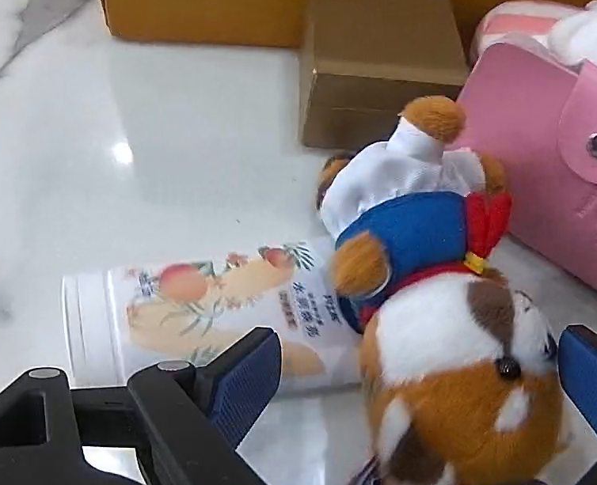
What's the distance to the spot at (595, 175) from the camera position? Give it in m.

0.179 metres.

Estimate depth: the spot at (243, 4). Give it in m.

0.236 metres.

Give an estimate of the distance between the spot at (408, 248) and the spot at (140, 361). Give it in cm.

8.1 centimetres.

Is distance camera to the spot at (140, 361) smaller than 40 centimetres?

Yes.

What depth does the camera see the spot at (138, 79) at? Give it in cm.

24.6 centimetres.

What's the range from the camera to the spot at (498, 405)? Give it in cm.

12.2 centimetres.

